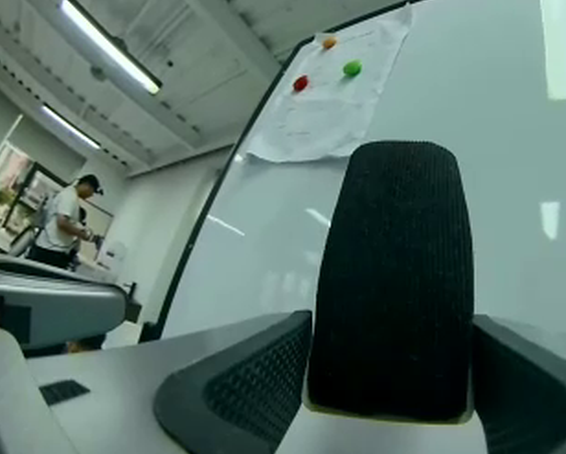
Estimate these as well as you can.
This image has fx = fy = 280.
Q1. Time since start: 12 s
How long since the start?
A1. 12 seconds

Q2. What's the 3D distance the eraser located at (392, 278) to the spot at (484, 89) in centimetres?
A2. 21.1

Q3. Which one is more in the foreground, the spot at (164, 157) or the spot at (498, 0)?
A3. spot at (498, 0)

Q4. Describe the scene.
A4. A dark, ribbed object is held between gripper fingers in front of a large whiteboard. Paper is pinned high on the board with colourful magnets. On the left, a person in a light shirt and dark cap stands in a bright room with strip lights on the ceiling.

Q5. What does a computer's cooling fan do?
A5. It moves air through the computer to carry heat away from its parts.

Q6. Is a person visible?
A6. Yes, someone is standing in the background on the left.

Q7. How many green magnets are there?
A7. There is one green magnet.

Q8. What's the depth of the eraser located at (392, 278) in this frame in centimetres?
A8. 9.4

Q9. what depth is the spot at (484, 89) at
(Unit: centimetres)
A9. 17.8

